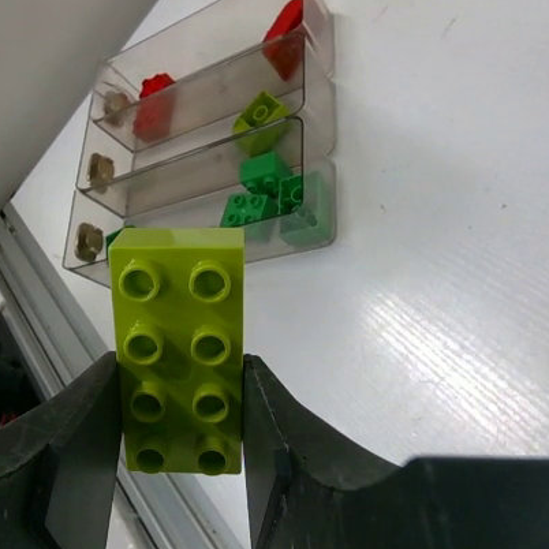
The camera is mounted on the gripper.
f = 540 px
To drag the bright green lego @ (178, 277) away from the small green lego @ (262, 172), should I pull it rightward in the picture? no
If I want a cropped picture showing the bright green lego @ (178, 277) without the small green lego @ (262, 172), should I cut from the left or right side? right
If an editor dragged the two together until they overlapped, respecting occlusion by depth, which of the small green lego @ (262, 172) or the bright green lego @ (178, 277) would stay fully visible? the bright green lego
If the photo is revealed on screen with a downward wipe, which of the bright green lego @ (178, 277) or the small green lego @ (262, 172) shows up first? the small green lego
If this scene were split into depth-ordered layers for compositing, would the layer for the bright green lego @ (178, 277) sit below the layer for the small green lego @ (262, 172)? no
